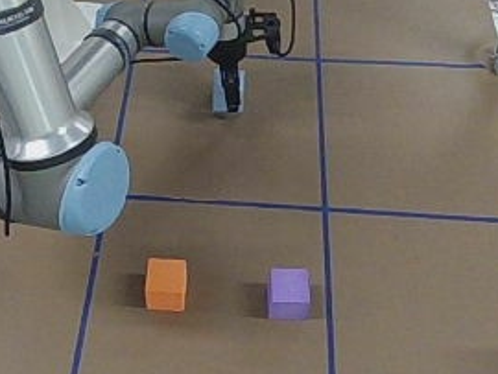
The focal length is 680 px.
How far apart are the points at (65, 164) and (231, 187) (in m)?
0.526
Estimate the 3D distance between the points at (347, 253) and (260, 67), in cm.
48.5
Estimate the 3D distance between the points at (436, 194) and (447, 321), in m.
0.262
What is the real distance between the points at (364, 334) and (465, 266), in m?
0.229
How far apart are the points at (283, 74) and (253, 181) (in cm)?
29.9
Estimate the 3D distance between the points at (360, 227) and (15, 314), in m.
0.611
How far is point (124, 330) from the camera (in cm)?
109.3
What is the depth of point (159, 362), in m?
1.062
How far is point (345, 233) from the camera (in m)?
1.204
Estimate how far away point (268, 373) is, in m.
1.054
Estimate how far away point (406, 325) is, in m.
1.100
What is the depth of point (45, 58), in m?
0.733
